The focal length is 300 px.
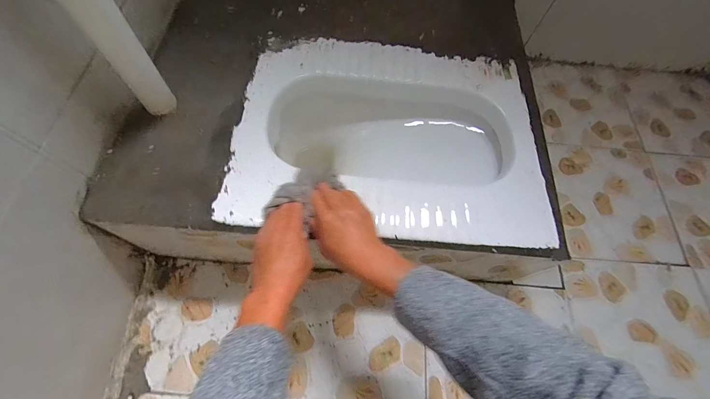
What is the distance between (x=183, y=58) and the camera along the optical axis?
1.851 ft

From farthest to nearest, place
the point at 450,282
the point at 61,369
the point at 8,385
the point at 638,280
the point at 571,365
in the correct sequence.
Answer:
1. the point at 638,280
2. the point at 61,369
3. the point at 8,385
4. the point at 450,282
5. the point at 571,365

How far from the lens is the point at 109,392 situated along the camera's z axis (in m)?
0.52

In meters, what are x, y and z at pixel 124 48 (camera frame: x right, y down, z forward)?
(-0.324, -0.213, 0.425)

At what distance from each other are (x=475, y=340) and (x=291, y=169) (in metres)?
0.35

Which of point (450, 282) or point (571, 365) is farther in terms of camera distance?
point (450, 282)

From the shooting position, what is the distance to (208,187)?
469 millimetres

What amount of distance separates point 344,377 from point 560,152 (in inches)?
29.52

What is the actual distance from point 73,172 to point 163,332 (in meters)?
0.32

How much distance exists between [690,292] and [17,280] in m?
1.18

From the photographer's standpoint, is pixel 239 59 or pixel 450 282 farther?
pixel 239 59

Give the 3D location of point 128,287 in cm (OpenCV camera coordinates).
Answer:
(-41.6, 16.1, 55.5)

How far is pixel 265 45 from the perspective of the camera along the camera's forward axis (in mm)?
604

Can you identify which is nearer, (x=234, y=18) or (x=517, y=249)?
(x=517, y=249)

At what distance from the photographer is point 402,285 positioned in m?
0.33

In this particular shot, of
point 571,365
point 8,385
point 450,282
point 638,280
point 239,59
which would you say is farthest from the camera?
point 638,280

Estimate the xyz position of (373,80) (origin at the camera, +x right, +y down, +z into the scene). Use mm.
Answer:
(36, -238, 608)

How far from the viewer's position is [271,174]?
0.49 metres

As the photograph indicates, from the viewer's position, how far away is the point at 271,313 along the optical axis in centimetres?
31.1

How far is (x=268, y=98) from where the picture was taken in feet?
1.83

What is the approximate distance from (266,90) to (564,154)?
75.0 cm

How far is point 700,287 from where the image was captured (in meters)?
0.66

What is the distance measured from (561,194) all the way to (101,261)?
93.4 cm
